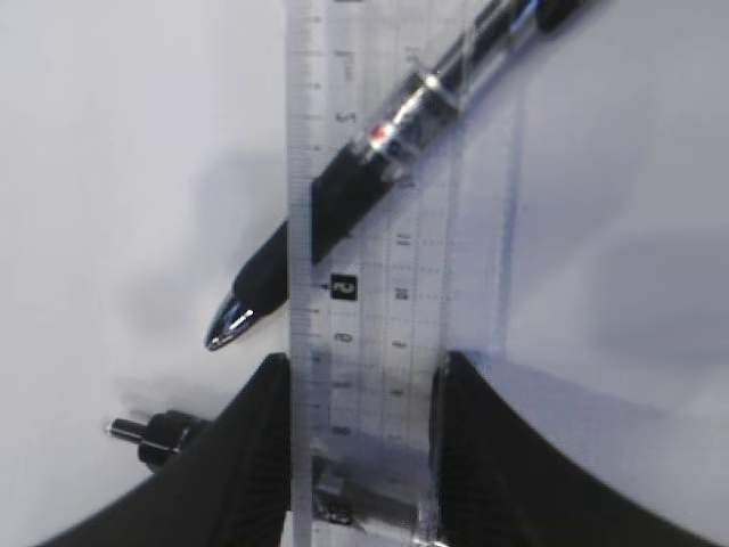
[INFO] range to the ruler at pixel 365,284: 4.3 inches.
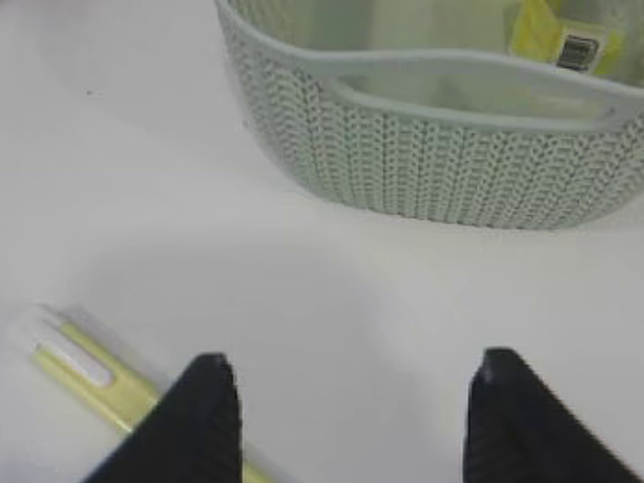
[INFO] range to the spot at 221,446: 4.0 inches.
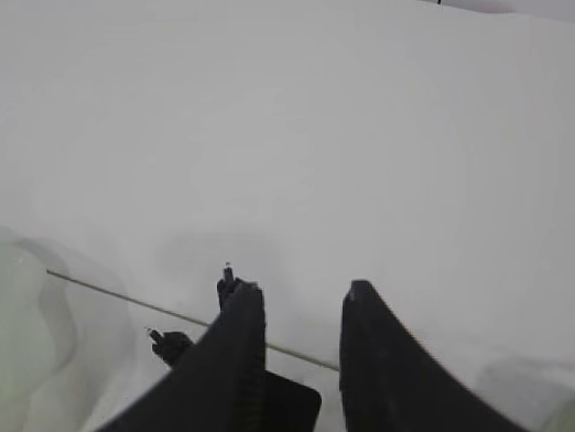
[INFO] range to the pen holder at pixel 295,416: 10.9 inches.
